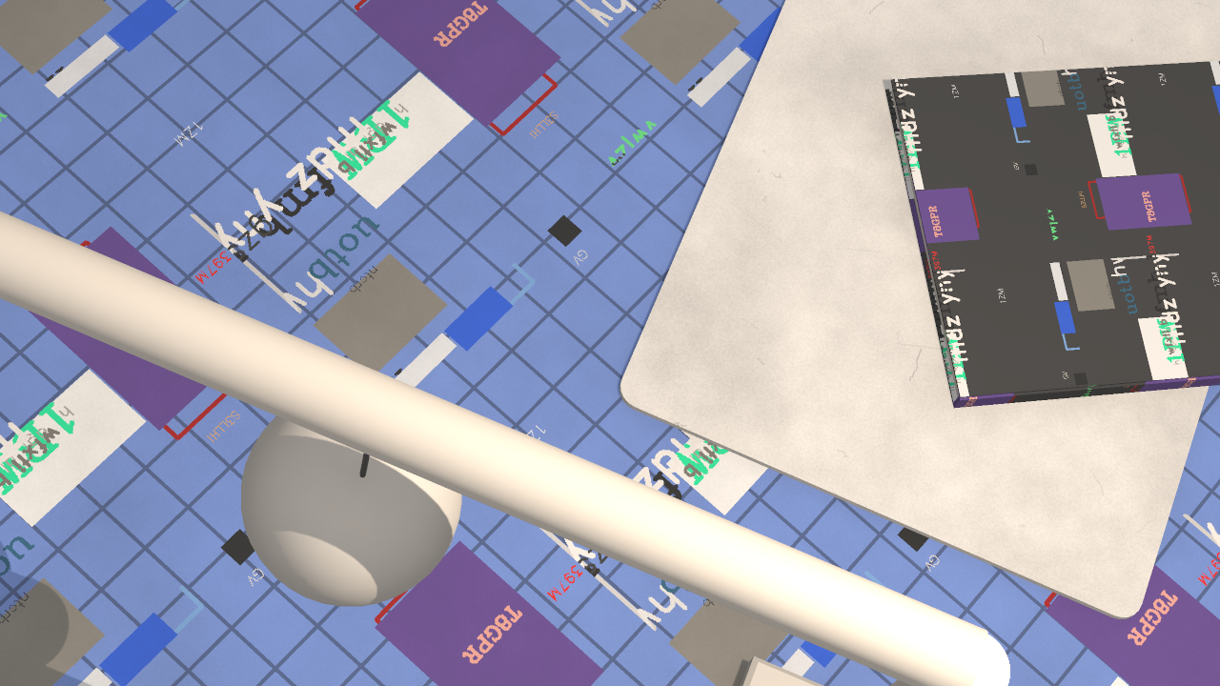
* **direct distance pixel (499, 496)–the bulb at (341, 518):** 62 mm
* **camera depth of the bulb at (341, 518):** 574 mm
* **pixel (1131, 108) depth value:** 947 mm
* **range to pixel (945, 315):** 896 mm
